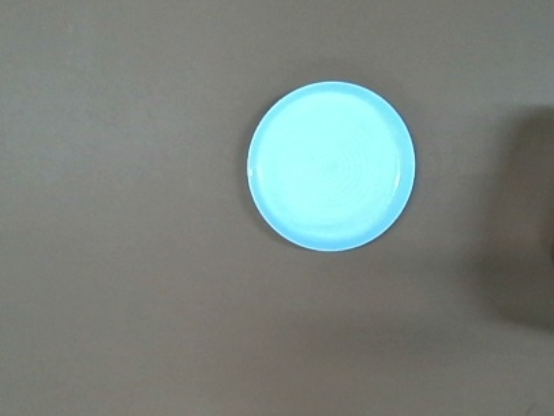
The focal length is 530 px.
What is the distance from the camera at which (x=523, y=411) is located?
0.632m

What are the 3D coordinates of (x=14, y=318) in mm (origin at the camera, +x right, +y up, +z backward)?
(-310, -130, -611)

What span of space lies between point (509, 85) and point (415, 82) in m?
0.108

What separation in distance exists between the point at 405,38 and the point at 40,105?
0.415 meters

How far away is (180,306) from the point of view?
2.018 ft

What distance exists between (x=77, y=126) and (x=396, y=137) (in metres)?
0.358

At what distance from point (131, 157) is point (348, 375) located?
362mm

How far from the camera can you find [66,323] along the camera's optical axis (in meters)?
0.612

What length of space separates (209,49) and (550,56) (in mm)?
384

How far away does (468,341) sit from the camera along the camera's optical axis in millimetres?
626

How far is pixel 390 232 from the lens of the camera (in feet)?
2.026

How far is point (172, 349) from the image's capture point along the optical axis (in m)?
0.617

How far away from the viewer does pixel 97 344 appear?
0.614 m

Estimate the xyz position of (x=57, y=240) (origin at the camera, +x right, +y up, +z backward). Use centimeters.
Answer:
(-25.3, -3.8, -60.7)

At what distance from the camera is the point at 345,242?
604mm

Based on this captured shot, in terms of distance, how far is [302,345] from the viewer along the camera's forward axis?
621mm

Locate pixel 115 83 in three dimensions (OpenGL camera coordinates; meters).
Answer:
(-0.180, 0.137, -0.601)

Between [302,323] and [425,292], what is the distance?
0.150 meters
